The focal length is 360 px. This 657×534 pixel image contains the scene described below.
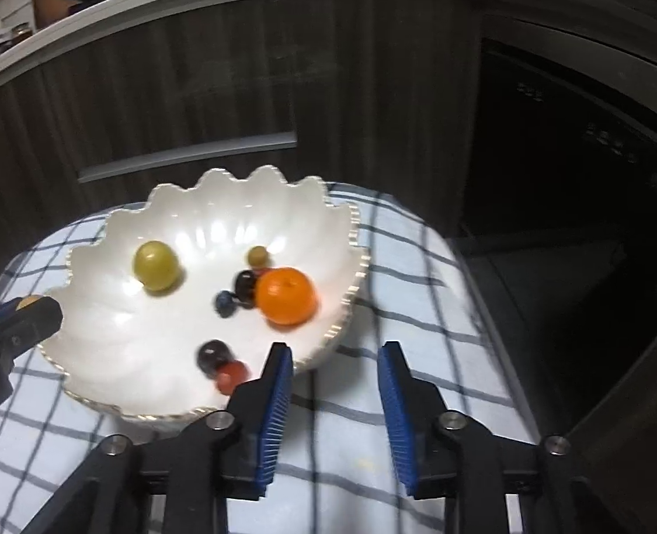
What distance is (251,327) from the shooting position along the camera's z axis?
0.29m

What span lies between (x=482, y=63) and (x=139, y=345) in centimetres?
75.1

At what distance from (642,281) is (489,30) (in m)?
0.53

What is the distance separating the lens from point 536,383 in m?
0.56

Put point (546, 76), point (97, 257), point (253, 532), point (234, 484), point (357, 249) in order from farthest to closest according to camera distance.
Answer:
point (546, 76), point (97, 257), point (357, 249), point (253, 532), point (234, 484)

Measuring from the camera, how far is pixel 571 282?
46.0cm

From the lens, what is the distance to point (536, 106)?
1.511ft

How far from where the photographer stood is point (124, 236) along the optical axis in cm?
33.7

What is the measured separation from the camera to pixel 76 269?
0.29 metres

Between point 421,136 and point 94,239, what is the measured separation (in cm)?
69.0

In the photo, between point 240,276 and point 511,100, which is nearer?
point 240,276

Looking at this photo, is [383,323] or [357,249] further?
[383,323]

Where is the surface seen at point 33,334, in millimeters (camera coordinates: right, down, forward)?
(-131, 31, 118)

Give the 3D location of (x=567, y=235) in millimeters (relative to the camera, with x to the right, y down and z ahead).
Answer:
(360, -45, 456)

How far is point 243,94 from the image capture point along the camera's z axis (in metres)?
0.68

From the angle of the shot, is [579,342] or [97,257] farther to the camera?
[579,342]

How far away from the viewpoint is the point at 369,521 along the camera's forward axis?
17.2cm

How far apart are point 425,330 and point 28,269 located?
0.51 meters

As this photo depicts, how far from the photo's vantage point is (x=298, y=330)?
278 mm

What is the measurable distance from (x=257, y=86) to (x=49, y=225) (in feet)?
2.44

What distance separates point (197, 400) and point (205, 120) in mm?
651

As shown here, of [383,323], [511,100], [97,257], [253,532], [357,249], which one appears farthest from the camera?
[511,100]

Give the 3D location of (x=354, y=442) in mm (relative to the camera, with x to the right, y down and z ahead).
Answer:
(16, 113, 213)
